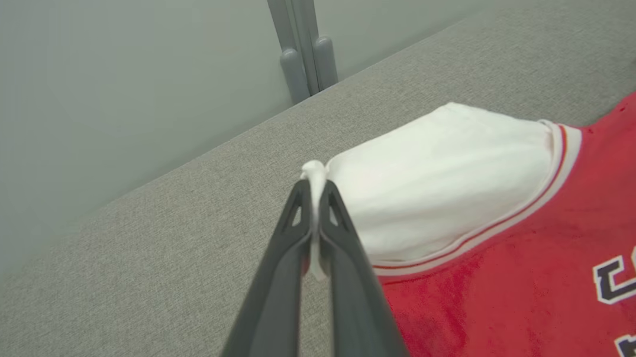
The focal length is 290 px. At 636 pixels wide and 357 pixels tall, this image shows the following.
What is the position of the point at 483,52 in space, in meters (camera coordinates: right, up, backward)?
(0.172, 0.132, -0.303)

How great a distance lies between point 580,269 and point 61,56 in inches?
23.62

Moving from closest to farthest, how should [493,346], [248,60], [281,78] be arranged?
[493,346] < [248,60] < [281,78]

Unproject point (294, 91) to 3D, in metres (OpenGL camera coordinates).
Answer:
(-0.051, 0.191, -0.633)

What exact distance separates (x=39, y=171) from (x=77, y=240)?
13.50 inches

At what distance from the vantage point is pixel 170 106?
51.5cm

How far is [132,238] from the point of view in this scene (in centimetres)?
24.3

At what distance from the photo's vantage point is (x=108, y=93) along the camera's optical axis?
1.456ft

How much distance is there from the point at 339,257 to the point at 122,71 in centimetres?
51.1

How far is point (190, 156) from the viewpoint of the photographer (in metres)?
0.614

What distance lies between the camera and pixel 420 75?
300mm

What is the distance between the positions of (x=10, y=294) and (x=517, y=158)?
401 mm

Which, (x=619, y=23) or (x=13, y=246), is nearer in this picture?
(x=619, y=23)

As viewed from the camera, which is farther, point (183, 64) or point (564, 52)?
point (183, 64)

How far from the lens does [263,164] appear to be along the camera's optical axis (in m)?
0.265

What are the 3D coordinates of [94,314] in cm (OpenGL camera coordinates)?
(-17.0, -10.4, -20.9)

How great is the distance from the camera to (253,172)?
0.852ft

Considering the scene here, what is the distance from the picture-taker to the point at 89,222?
0.891 feet

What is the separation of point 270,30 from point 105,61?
0.270 m

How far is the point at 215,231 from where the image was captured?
229 millimetres

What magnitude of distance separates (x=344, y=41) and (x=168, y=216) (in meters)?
0.507

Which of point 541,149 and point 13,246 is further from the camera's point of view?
point 13,246

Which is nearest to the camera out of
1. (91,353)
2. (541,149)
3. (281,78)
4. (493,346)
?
(541,149)
